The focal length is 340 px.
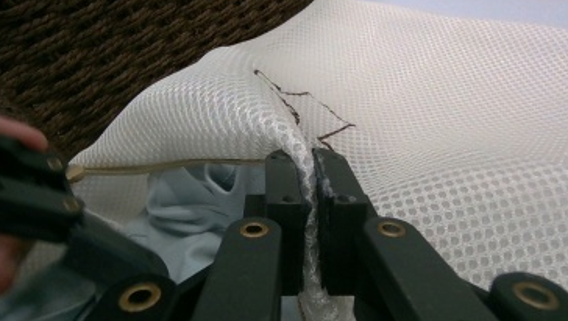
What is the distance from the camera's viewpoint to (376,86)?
0.257 meters

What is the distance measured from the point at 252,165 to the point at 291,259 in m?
0.053

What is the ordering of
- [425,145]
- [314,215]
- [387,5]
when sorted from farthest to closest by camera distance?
[387,5], [425,145], [314,215]

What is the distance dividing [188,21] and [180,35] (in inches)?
0.49

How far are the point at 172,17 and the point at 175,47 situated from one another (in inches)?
0.83

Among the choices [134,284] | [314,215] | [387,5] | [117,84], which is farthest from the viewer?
[387,5]

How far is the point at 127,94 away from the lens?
246 millimetres

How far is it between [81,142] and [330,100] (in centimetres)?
17.7

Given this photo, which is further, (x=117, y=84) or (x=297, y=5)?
(x=297, y=5)

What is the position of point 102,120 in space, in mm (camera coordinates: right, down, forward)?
(-128, -28, 238)

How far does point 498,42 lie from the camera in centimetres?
25.6

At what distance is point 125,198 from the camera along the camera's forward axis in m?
0.181

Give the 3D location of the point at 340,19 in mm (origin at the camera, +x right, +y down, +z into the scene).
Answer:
(56, -139, 336)

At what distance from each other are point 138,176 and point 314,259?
11.8 centimetres

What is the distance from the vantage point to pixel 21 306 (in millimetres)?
168

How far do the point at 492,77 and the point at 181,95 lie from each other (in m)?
0.208

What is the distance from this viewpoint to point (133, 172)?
17.0 cm

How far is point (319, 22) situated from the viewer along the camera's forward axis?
0.337 m

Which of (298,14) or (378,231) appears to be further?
(298,14)

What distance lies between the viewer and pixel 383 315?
0.067 meters

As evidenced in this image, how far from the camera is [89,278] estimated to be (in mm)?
109

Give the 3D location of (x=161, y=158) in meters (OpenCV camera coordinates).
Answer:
(-0.058, -0.001, 0.161)

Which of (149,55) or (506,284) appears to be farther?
(149,55)
